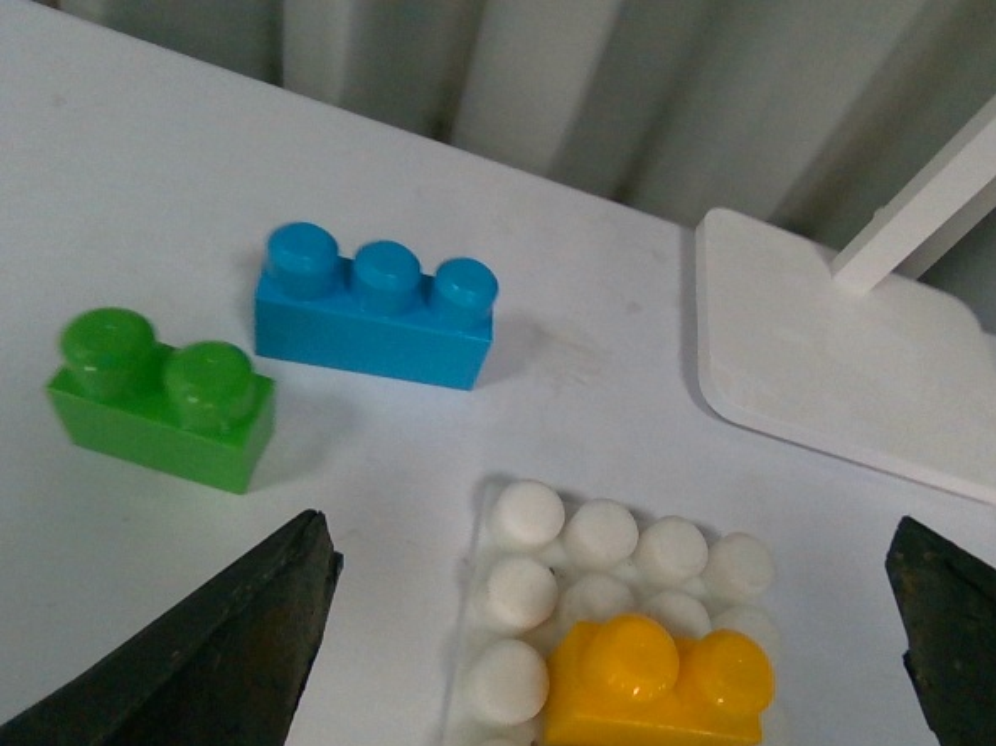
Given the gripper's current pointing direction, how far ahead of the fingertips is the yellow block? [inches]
~1.8in

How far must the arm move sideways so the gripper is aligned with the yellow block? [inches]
right: 0.7in

